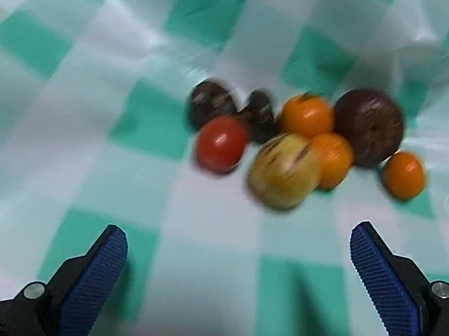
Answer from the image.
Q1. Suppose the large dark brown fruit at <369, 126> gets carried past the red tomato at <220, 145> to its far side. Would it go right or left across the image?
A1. left

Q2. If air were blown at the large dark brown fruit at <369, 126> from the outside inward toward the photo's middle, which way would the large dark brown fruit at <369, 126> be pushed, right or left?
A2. left

